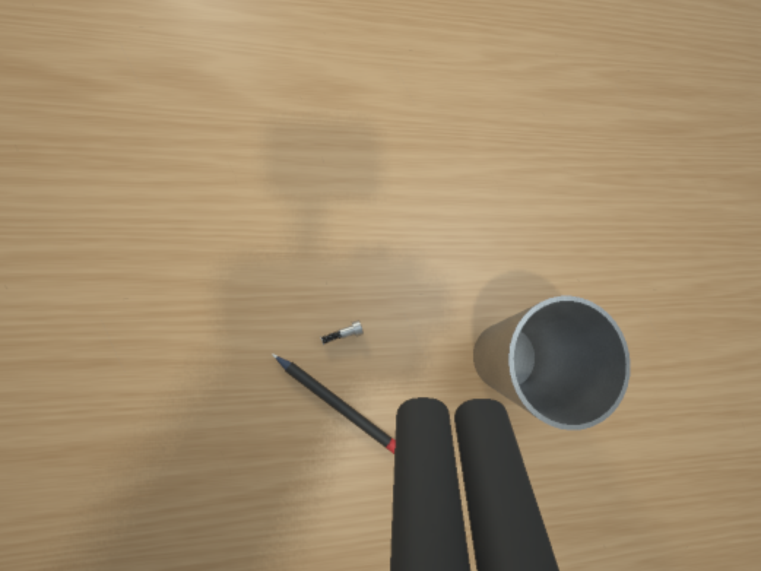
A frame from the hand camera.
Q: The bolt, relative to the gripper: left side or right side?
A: Left
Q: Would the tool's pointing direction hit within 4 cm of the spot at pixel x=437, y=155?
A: Yes
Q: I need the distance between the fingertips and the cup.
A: Approximately 26.3 cm
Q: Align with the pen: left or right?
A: Left
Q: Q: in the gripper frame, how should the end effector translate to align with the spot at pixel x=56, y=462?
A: Left: 25.2 cm, then down: 16.6 cm
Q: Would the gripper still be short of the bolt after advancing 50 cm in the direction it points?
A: No
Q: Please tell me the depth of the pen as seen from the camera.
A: Approximately 31.3 cm
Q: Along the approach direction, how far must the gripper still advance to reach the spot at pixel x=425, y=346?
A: Approximately 22.7 cm
